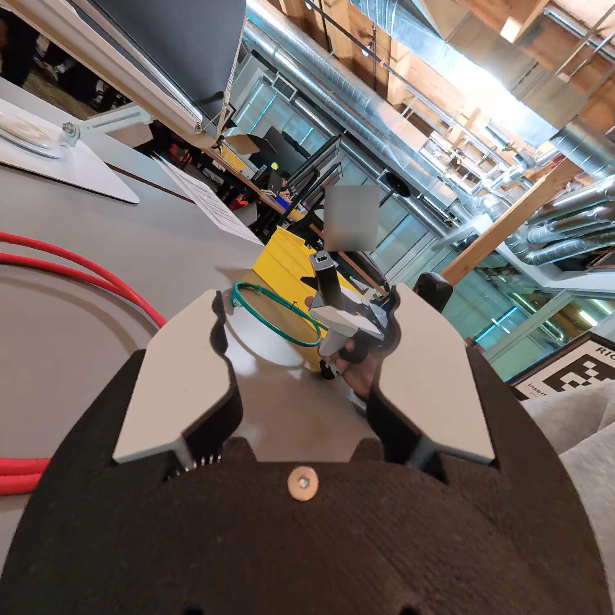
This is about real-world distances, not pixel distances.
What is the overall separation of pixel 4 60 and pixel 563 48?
4.545 m

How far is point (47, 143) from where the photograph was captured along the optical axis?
0.996ft

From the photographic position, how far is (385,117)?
14.171ft

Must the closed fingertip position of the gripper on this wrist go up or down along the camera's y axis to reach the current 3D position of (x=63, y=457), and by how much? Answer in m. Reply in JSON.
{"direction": "down", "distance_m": 0.043}

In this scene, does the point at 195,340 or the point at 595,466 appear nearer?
the point at 195,340

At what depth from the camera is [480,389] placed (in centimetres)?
7.3

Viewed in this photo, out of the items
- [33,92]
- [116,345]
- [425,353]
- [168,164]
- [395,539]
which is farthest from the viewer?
[33,92]

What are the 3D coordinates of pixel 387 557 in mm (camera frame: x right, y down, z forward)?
(13, 40, 41)

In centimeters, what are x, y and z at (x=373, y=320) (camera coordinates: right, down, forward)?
(8.5, 1.7, 33.5)

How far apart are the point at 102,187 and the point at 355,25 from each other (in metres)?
5.403

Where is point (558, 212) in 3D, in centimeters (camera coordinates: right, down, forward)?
(234.2, -88.6, 240.8)

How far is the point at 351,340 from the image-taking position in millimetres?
298

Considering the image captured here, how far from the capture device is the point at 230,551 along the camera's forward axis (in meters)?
0.042

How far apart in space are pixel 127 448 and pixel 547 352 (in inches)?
211.40

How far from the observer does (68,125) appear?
1.128 feet

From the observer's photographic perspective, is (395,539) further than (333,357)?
No

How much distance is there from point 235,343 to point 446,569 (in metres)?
0.269

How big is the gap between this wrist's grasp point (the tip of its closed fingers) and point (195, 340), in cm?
6.9

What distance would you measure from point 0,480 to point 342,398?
33.2cm

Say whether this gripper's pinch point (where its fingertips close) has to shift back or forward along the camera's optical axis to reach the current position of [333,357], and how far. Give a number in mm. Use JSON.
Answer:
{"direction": "forward", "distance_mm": 193}

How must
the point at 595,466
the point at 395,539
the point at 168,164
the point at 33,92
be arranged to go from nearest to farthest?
the point at 395,539 → the point at 595,466 → the point at 168,164 → the point at 33,92

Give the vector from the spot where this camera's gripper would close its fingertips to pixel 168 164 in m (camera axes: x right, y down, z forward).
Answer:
(-0.370, -0.373, 0.547)

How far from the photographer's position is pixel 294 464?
5.3cm

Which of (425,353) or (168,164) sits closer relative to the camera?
(425,353)

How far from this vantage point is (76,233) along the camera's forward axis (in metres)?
0.240

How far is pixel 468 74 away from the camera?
2159mm

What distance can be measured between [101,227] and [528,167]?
339.6 centimetres
